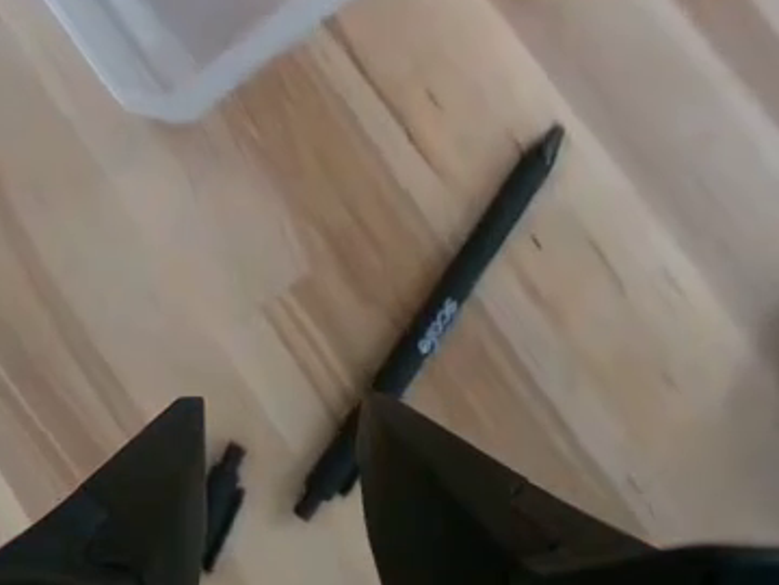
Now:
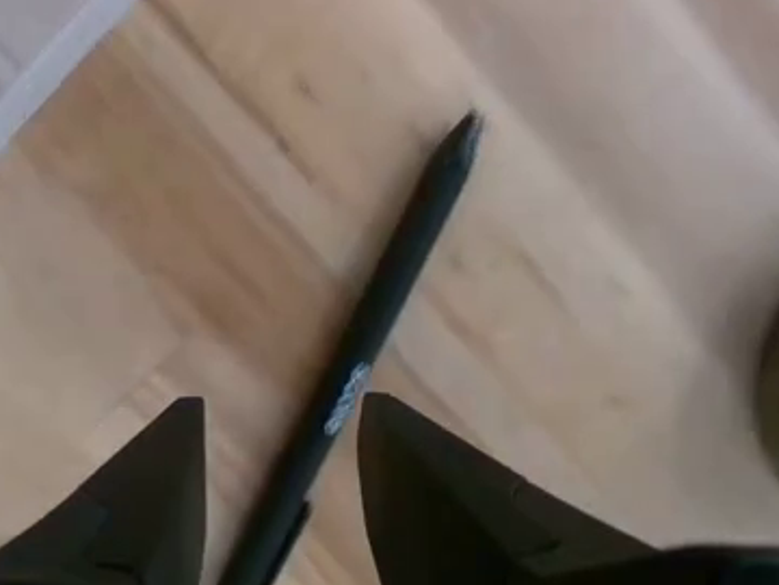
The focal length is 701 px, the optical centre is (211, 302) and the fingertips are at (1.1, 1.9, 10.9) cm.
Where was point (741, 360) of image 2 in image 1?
out of view
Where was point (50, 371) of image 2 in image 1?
[208, 279]
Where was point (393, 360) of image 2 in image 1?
[476, 309]
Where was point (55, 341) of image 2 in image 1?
[217, 256]
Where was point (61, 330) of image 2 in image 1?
[223, 249]
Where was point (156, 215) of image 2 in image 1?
[309, 173]
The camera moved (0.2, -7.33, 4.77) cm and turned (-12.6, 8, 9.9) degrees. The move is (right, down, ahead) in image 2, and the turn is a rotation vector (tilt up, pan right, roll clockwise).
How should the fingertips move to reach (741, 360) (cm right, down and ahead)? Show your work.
Match in image 1: out of view, so can't triangulate
Depth ~ 18.1 cm
Right of the camera = (x - centre x) * depth / focal length = (741 - 211) * 18.1 / 701 = 13.7 cm
Down from the camera = (y - centre y) * depth / focal length = (360 - 302) * 18.1 / 701 = 1.5 cm
From the fingertips = (right, down, depth) - fingertips = (13.7, 1.5, 18.1) - (1.1, 1.9, 10.9) = (12.6, -0.4, 7.2) cm
Would closing now pinch that exact spot? no
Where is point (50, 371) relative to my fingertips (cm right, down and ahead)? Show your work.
Match in image 1: (208, 279)
Lens distortion: small
Without the rotation = (208, 279) rotated by (12.6, -8, -9.9) degrees = (90, 130)
Disparity in y = 130 - 371 = -241 px
Pixels from centre = 130 - 302 = -172 px
Depth = (focal length * move down - pixels from centre * move ahead) / disparity = (701 * (-7.33) - (-172) * 4.77) / (-241) = (-5138.33 - (-820.44)) / (-241) = -4317.89 / (-241) = 17.9 cm
Right of the camera = (x - centre x) * depth / focal length = (50 - 211) * 17.9 / 701 = -4.1 cm
Down from the camera = (y - centre y) * depth / focal length = (371 - 302) * 17.9 / 701 = 1.8 cm
From the fingertips = (right, down, depth) - fingertips = (-4.1, 1.8, 17.9) - (1.1, 1.9, 10.9) = (-5.2, -0.1, 7.0) cm
Would closing now pinch that exact spot? no
